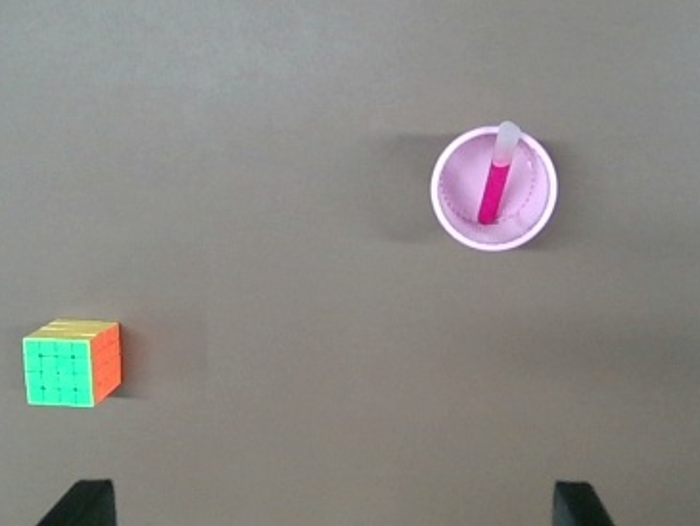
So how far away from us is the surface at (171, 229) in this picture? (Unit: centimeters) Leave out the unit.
66.9
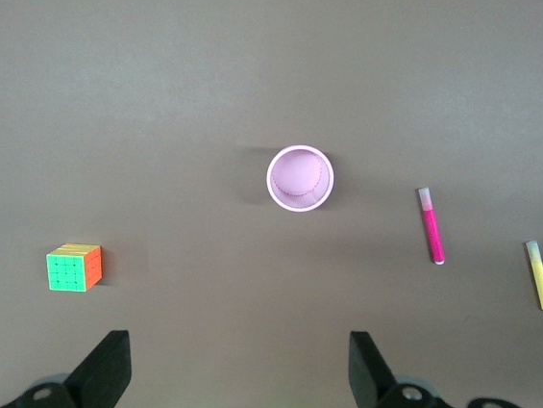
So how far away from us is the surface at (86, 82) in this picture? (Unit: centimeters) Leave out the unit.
57.7
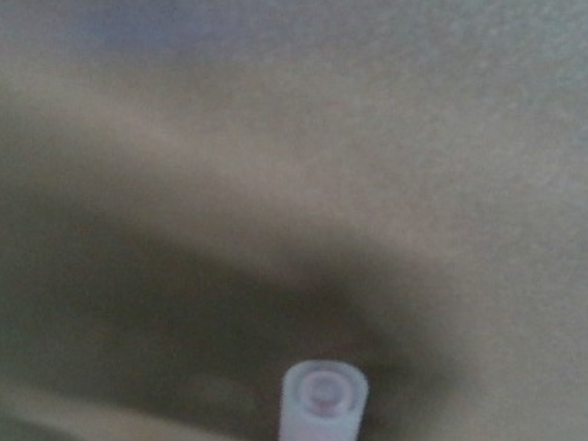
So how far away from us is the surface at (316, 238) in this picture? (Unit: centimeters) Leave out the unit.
10.1
